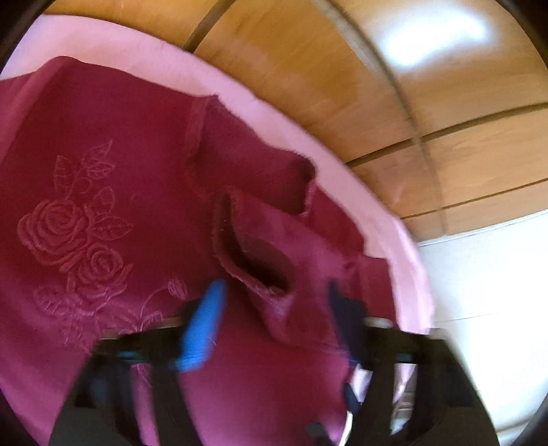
Operator: In terms of distance from the camera, does the spot at pixel 236,113 exceed the spot at pixel 385,146? Answer yes or no.
Robot: no
Operator: What distance separates the spot at pixel 102,303 from the spot at pixel 236,113? Answer in a sentence.
Robot: Between the spot at pixel 102,303 and the spot at pixel 236,113, the distance is 21.1 centimeters.
Operator: Estimate depth: the spot at pixel 192,137. Answer in a sentence.
Robot: Looking through the camera, the spot at pixel 192,137 is about 13.8 centimeters away.
Operator: How far is the pink blanket at 260,119 beyond the spot at pixel 102,303 as seen from the camera? Answer in a sentence.
Robot: The pink blanket at 260,119 sits deeper in the scene than the spot at pixel 102,303, by 15.6 centimeters.
Operator: Range to the spot at pixel 120,206? Answer in a sentence.
Robot: The camera is separated from the spot at pixel 120,206 by 9.4 centimeters.
Operator: Is the spot at pixel 421,126 more than 20 centimeters from where the picture was taken? Answer yes or no.
Robot: yes
